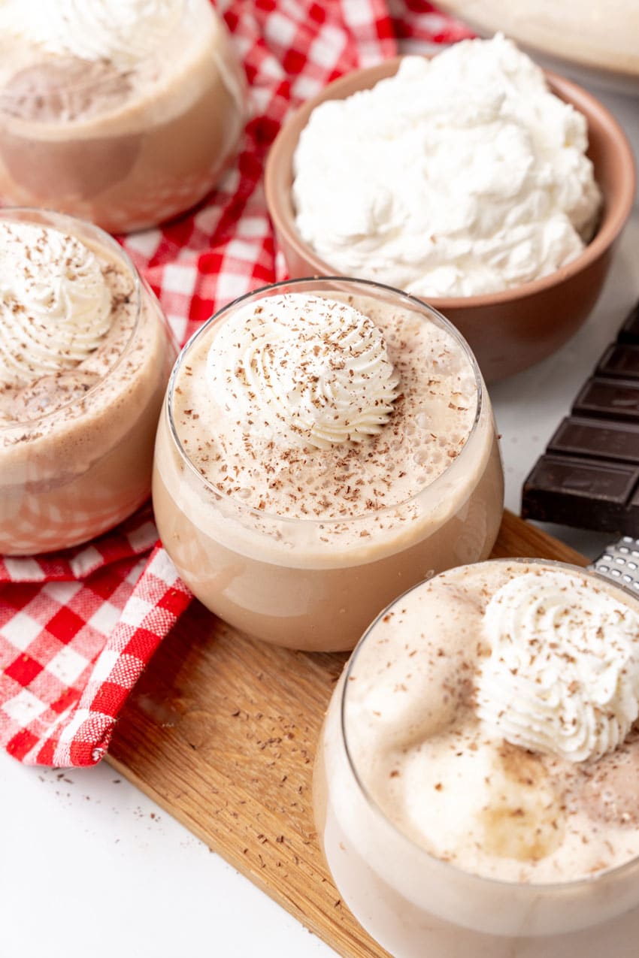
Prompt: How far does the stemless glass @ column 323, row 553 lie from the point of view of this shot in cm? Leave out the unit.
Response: 41.9

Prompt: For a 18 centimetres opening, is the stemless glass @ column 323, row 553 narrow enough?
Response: yes

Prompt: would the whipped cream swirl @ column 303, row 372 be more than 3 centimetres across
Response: yes

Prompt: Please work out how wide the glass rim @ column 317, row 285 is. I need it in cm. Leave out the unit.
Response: 8.3

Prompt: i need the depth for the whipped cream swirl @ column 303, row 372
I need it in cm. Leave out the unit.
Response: 42.6

